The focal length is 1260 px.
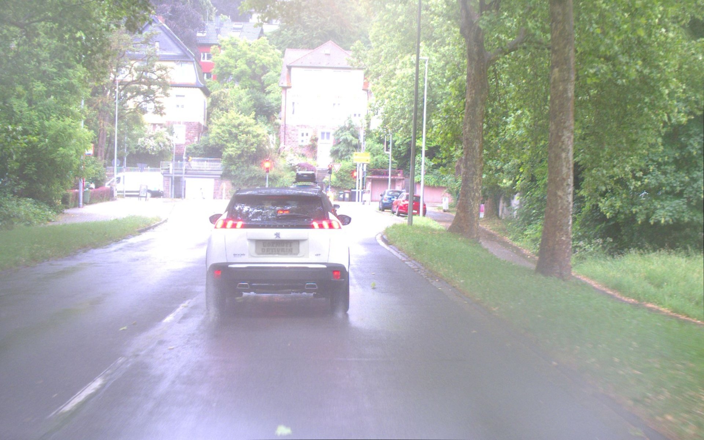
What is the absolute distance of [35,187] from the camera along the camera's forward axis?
52.2 m

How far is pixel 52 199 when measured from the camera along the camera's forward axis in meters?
52.0

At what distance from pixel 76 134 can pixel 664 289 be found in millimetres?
24931

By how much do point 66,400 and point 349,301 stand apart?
5.95 metres

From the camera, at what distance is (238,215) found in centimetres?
1452

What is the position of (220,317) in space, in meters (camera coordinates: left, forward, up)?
(1.48, 14.39, -1.16)

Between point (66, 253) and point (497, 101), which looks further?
point (497, 101)

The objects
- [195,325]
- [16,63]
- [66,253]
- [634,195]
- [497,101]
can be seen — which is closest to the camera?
[195,325]

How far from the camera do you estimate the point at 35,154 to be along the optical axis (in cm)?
5156

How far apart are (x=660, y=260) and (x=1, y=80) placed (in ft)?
75.7

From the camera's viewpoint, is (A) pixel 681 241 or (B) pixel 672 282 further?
(A) pixel 681 241

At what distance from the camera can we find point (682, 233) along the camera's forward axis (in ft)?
158

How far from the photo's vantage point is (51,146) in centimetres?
5183

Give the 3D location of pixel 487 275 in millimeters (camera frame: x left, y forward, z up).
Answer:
(-2263, 20633, -986)

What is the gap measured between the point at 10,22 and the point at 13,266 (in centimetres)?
1786

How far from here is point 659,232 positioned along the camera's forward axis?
4722cm

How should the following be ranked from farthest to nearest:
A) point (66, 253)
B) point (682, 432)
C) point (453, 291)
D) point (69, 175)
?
point (69, 175), point (66, 253), point (453, 291), point (682, 432)

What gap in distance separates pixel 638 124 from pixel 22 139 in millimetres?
21218

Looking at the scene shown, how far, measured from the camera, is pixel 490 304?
1679 centimetres

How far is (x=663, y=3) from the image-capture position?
90.3ft

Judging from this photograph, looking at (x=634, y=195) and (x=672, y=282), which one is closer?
(x=672, y=282)

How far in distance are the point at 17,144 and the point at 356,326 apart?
31.1m

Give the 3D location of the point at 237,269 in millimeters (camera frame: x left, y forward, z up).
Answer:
(1286, 14414, -612)
